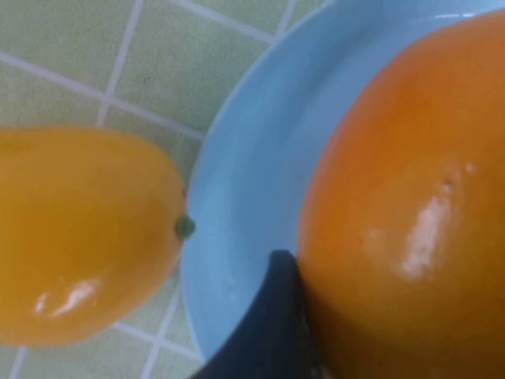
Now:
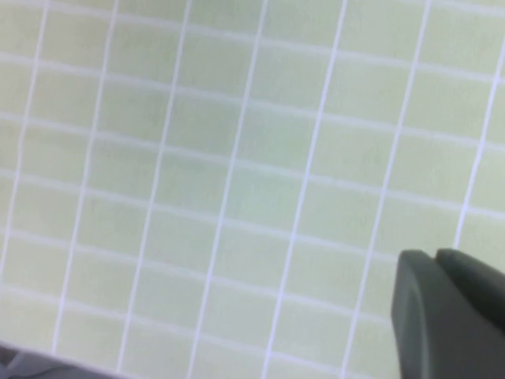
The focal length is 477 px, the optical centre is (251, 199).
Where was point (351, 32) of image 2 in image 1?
out of view
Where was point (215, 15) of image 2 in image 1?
out of view
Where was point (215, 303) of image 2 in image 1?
out of view
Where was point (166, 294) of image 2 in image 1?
out of view
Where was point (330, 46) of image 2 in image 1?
out of view
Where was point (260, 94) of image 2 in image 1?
out of view
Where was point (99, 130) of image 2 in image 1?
out of view
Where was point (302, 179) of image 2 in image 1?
out of view
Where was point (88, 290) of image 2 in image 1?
out of view
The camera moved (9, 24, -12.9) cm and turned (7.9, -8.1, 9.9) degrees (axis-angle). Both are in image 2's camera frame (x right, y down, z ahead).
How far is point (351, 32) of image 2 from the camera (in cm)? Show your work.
Match in image 1: out of view, so can't triangulate
Estimated depth ≈ 30.1 cm
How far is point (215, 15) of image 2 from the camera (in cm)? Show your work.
Match in image 1: out of view, so can't triangulate
Estimated depth ≈ 30.8 cm
